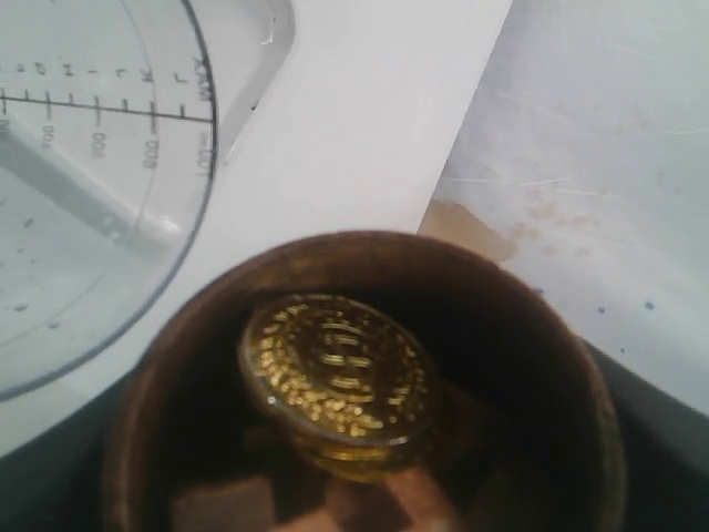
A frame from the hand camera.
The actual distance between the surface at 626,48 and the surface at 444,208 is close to 32.6 cm.
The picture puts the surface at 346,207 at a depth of 50.5 cm.
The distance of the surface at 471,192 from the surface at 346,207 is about 29.6 cm.
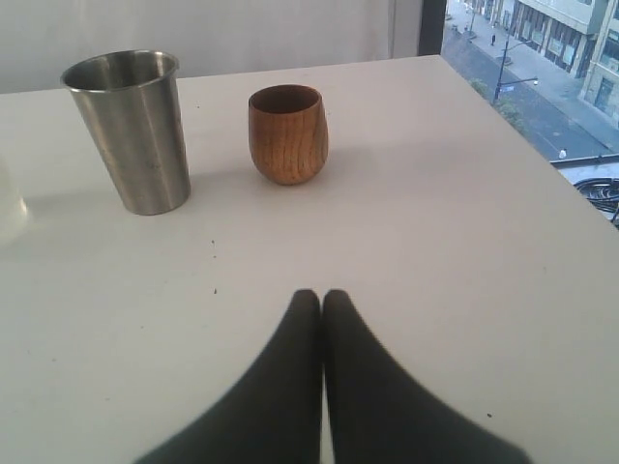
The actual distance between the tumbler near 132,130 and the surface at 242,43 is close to 46.3 cm.
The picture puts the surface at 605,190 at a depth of 160.4 cm.
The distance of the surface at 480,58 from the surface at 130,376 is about 231.6 cm.
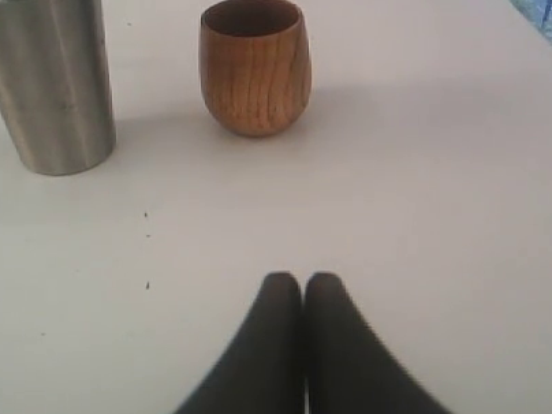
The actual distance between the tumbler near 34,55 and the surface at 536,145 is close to 33.3 cm.
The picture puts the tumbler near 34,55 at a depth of 37.9 cm.
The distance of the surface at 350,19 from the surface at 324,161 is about 24.1 cm.
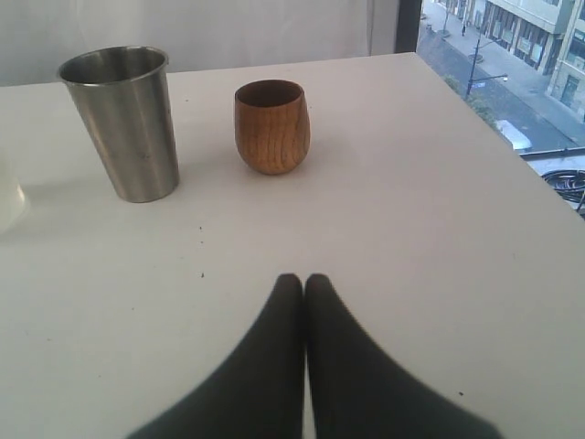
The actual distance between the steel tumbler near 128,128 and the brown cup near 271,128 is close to 13.0 cm.
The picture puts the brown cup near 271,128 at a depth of 43.4 cm.
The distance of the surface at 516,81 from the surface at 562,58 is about 19.9 cm.
